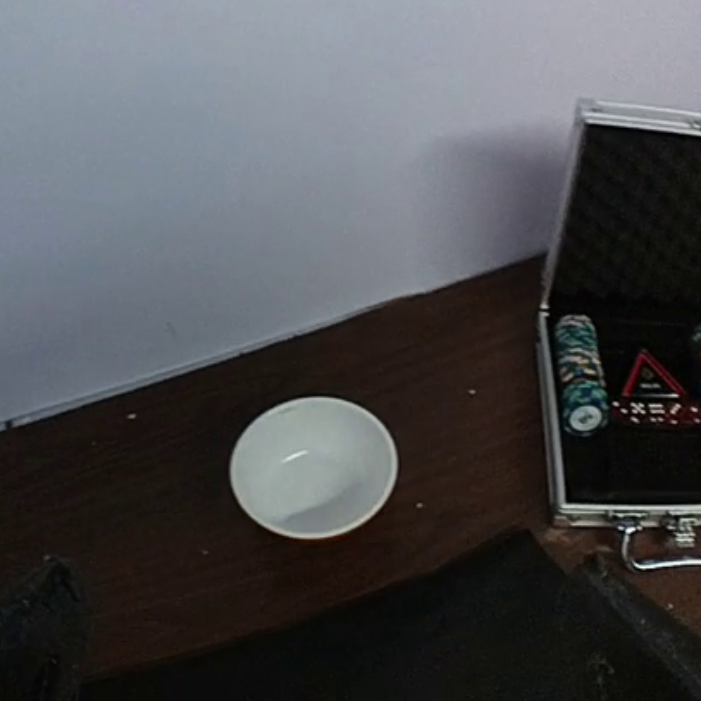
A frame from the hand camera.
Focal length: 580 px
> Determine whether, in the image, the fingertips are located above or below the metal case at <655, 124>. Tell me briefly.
In the image, the fingertips are below the metal case at <655, 124>.
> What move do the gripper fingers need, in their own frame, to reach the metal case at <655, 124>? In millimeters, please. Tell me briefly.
238mm right, 54mm up and 321mm forward to reach the metal case at <655, 124>.
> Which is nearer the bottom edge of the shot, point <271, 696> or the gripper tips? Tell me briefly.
Point <271, 696> is closer to the bottom edge than the gripper tips.
